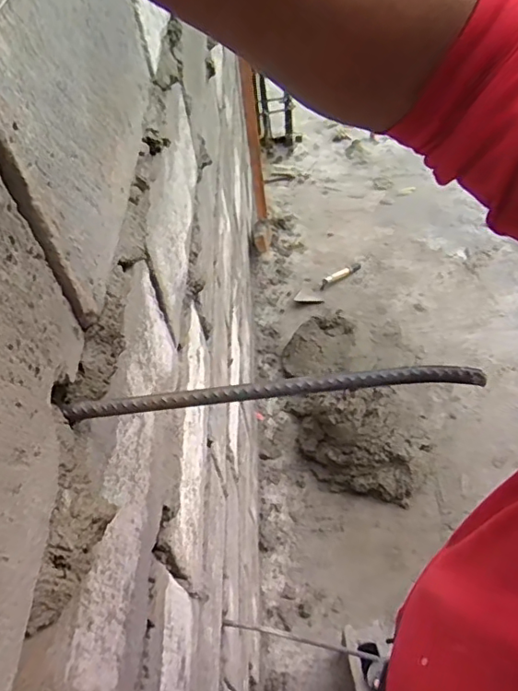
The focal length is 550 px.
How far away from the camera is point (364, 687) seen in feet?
4.12

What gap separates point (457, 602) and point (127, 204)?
0.40 meters

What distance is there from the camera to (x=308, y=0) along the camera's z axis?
0.23 metres

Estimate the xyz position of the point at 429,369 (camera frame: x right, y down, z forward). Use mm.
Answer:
(108, 15, 345)

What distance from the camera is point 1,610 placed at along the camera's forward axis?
0.822ft

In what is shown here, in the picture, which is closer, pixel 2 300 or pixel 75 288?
pixel 2 300

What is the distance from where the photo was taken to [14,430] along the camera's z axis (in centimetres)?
27.9

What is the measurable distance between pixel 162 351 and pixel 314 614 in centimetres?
130.2

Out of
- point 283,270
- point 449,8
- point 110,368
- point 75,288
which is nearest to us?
point 449,8

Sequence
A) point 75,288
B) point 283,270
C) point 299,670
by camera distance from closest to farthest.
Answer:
point 75,288
point 299,670
point 283,270

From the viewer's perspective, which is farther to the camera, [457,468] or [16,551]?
[457,468]

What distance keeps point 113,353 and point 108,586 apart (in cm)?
17.1

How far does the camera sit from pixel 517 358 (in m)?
2.06

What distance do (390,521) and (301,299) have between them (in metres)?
1.01

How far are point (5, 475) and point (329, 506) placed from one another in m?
1.66

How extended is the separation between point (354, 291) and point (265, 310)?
0.40m

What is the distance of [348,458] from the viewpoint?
176.7 centimetres

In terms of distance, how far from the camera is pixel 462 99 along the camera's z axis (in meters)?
0.26

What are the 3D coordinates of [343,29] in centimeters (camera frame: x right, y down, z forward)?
(3.8, -14.1, 24.5)

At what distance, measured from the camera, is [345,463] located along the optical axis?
1778mm

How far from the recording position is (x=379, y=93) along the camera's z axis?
0.889 feet

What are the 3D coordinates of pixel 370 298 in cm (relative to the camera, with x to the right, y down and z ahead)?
(48.6, -20.6, 237.0)

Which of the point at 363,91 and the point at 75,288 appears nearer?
the point at 363,91
